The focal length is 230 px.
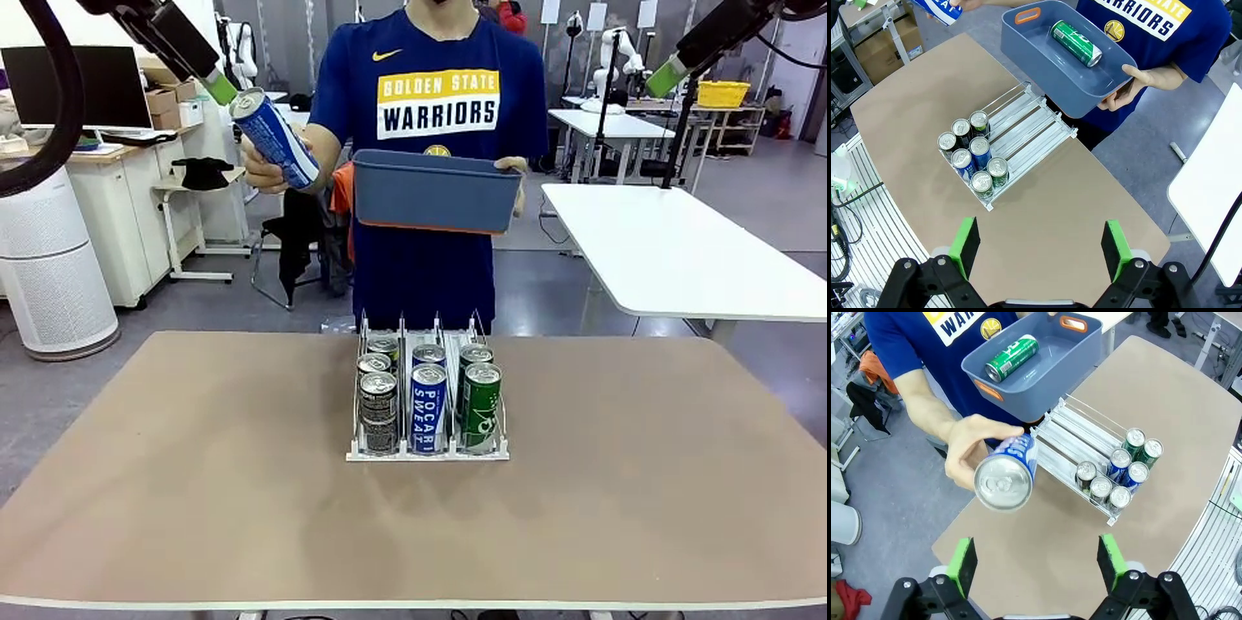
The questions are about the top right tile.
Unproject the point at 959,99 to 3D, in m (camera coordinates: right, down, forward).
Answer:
(-0.271, -0.196, 0.780)

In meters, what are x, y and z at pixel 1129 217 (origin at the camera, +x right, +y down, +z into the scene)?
(0.301, 0.202, 0.693)

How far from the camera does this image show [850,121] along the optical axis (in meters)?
1.586

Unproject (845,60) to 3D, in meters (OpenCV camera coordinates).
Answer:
(-1.451, -0.731, 1.235)

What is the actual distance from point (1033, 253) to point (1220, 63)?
3974mm

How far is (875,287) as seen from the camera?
61.2cm

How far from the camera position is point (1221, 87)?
2413 millimetres

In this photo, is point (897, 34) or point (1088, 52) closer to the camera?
point (1088, 52)

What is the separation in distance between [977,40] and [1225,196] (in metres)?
2.264

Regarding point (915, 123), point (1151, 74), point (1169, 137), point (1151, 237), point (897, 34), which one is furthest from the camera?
point (1169, 137)

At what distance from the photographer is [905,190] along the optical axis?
64.0 centimetres

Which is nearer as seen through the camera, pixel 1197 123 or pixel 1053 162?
pixel 1053 162

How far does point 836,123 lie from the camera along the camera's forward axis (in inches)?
60.09

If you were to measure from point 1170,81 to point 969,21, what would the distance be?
88.19 inches

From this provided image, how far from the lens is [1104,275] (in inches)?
24.32

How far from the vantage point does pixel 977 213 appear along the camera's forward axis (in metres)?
0.647

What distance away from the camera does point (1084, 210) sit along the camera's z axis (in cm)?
68.6

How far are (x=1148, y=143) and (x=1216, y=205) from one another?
1.201m

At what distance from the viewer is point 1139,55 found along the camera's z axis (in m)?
0.545

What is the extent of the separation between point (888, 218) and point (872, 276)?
247 millimetres

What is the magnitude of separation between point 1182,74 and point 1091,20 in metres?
0.301

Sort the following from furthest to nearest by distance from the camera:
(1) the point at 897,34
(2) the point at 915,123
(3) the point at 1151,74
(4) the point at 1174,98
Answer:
(4) the point at 1174,98
(1) the point at 897,34
(2) the point at 915,123
(3) the point at 1151,74

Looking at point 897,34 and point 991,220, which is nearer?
point 991,220
